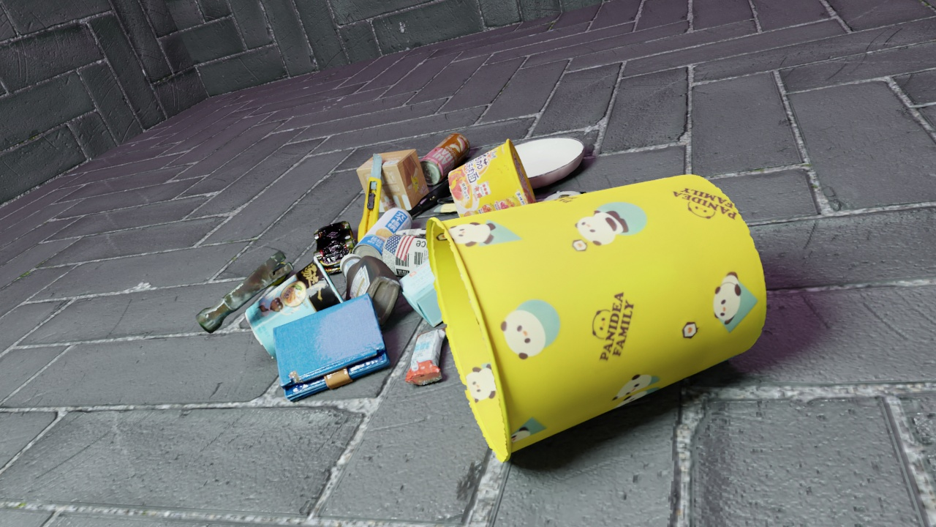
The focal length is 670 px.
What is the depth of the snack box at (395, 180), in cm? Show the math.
Endpoints: (362, 190), (422, 170)
Real size ≈ 12.0 cm
Apparent size = sqrt((422 - 362)^2 + (190 - 170)^2) = 63 px
Depth = focal length * real size / apparent size = 670 * 12.0 / 63 = 127.6 cm
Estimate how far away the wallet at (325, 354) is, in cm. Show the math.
Endpoints: (277, 368), (380, 328)
Real size ≈ 13.6 cm
Apparent size = sqrt((380 - 277)^2 + (368 - 328)^2) = 110 px
Depth = focal length * real size / apparent size = 670 * 13.6 / 110 = 82.8 cm
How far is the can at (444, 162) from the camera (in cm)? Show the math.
Endpoints: (424, 176), (467, 139)
Real size ≈ 11.6 cm
Apparent size = sqrt((467 - 424)^2 + (176 - 139)^2) = 57 px
Depth = focal length * real size / apparent size = 670 * 11.6 / 57 = 136.4 cm
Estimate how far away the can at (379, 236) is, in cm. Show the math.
Endpoints: (405, 210), (359, 256)
Real size ≈ 10.7 cm
Apparent size = sqrt((405 - 359)^2 + (256 - 210)^2) = 65 px
Depth = focal length * real size / apparent size = 670 * 10.7 / 65 = 110.3 cm
